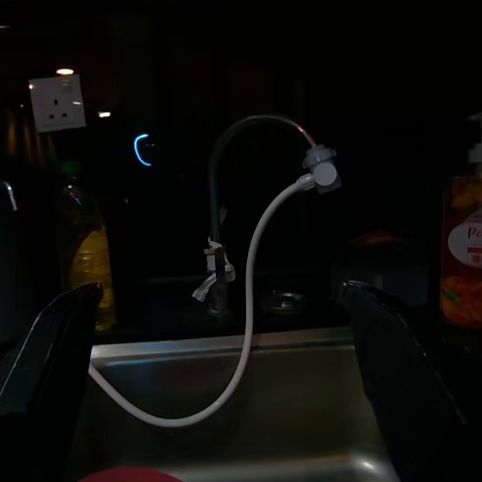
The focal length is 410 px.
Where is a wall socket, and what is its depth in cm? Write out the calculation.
Location: (56, 97)
Opposite edges: (54, 77), (60, 128)
Size in the image = sqrt((60 - 54)**2 + (128 - 77)**2) = 51 px
Physical size ~ 7.8 cm
Depth = focal length * physical size / size in the image = 410 * 7.8 / 51 = 62.7 cm
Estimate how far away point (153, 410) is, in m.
0.578
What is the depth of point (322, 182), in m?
0.513
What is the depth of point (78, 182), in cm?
60.1
